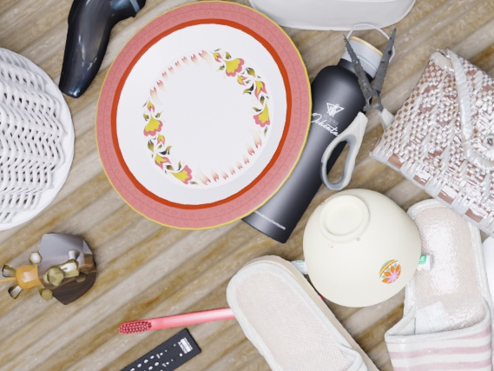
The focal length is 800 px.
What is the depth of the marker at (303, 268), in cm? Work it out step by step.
Edges: (295, 266), (432, 261)
Real span across the line of sight: about 13.8 cm
Span in pixels = sqrt((432 - 295)^2 + (266 - 261)^2) = 137 px
Depth = focal length * real span / span in pixels = 800 * 13.8 / 137 = 80.6 cm
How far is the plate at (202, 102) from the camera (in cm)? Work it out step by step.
Edges: (199, 1), (199, 230)
Real span across the line of sight: about 22.7 cm
Span in pixels = 230 - 1 = 229 px
Depth = focal length * real span / span in pixels = 800 * 22.7 / 229 = 79.3 cm
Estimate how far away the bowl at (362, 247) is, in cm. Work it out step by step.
Edges: (302, 249), (422, 249)
Real span across the line of sight: about 11.5 cm
Span in pixels = 422 - 302 = 120 px
Depth = focal length * real span / span in pixels = 800 * 11.5 / 120 = 76.7 cm
